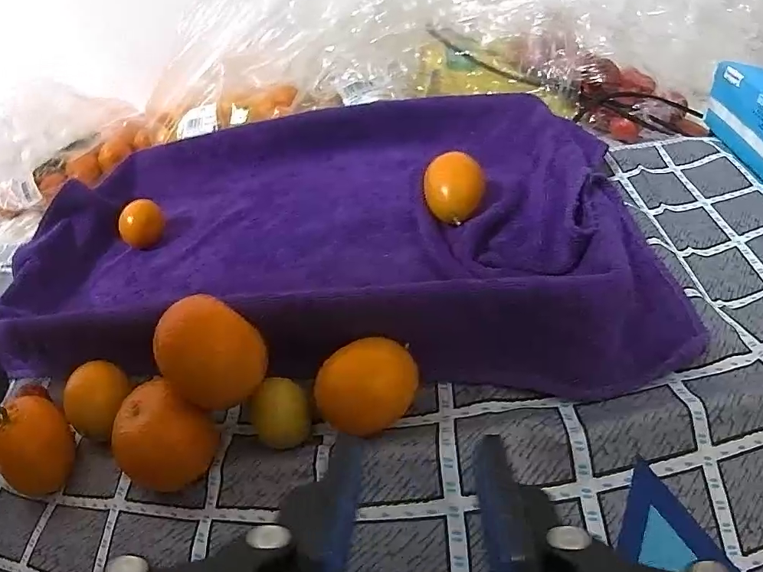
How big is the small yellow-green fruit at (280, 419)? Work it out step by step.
Actual size ≈ 2.5 cm
Opposite edges: (275, 378), (284, 449)
Apparent size = √((284 − 275)² + (449 − 378)²) = 72 px
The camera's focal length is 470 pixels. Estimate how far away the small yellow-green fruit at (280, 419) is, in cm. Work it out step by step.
Depth = focal length × actual size / apparent size = 470 × 2.5 / 72 = 16.3 cm
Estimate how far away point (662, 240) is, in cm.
21.2
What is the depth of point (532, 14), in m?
0.286
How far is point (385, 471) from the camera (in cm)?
14.6
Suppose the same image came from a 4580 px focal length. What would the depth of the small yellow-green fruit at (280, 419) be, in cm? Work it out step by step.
Depth = focal length × actual size / apparent size = 4580 × 2.5 / 72 = 159.0 cm
